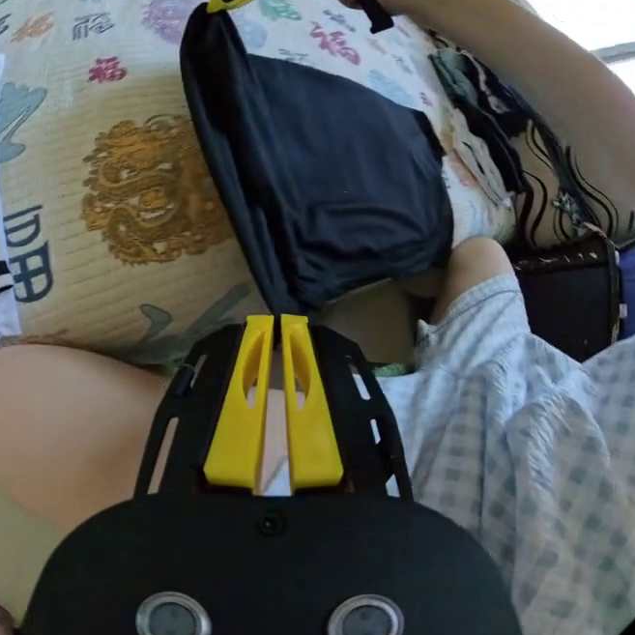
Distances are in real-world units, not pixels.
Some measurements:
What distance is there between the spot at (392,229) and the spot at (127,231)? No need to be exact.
Roughly 0.35m
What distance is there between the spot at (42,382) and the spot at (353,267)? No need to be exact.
Roughly 0.38m
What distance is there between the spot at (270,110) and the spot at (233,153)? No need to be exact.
Roughly 0.09m
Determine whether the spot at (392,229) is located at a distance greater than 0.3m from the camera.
Yes
